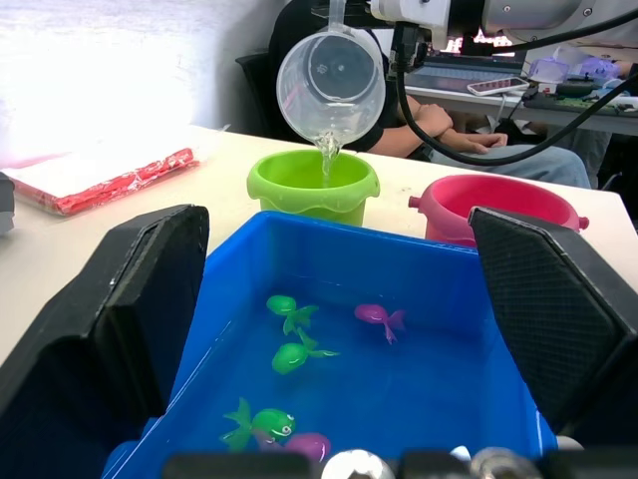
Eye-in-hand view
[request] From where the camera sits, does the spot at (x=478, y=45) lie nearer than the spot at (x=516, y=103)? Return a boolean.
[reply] true
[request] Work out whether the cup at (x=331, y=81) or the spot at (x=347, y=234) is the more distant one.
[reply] the cup at (x=331, y=81)
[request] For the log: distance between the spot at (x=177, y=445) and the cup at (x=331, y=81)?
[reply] 0.328m
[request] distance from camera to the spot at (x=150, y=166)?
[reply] 0.570m
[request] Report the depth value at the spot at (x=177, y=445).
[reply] 0.215m
